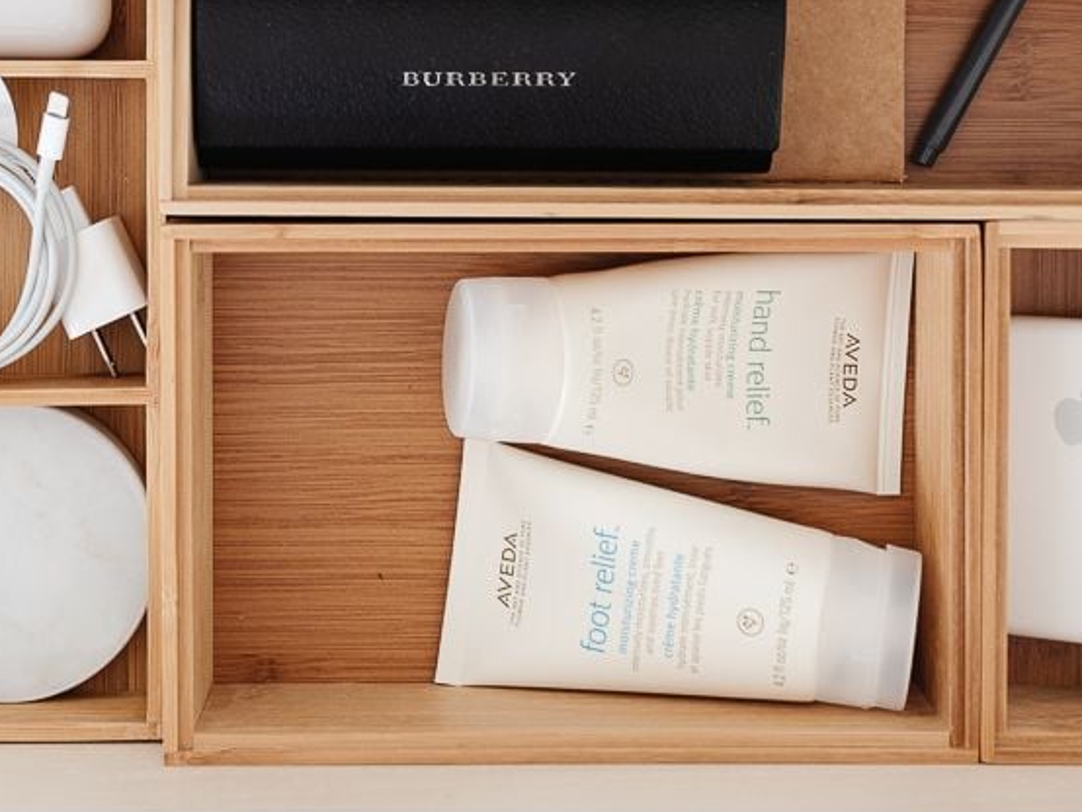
[INFO] the aveda lotion tube @ (x=663, y=592) long side: 149 mm
[INFO] the aveda lotion tube @ (x=663, y=592) width estimate: 64 mm
